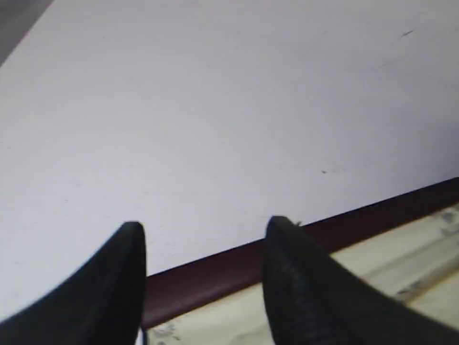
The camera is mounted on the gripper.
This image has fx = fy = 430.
Distance, please: fingertips to the guard at [227, 273]. Give it in centimetres.

14.7 cm

